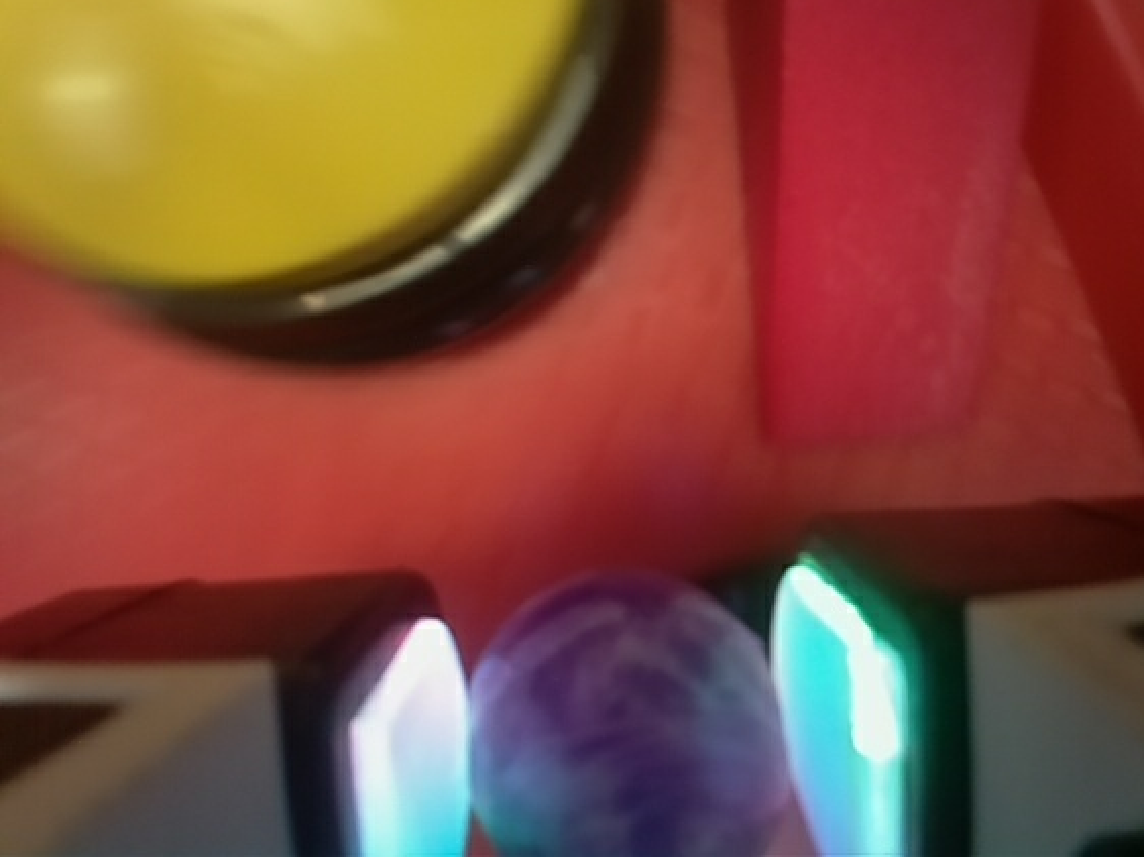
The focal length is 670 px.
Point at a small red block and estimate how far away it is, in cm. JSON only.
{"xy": [884, 53], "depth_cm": 7.0}
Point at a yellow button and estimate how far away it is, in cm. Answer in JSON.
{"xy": [269, 78], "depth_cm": 5.3}
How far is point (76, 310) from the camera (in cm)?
8.8
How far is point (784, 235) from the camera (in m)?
0.08
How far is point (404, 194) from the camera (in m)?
0.06
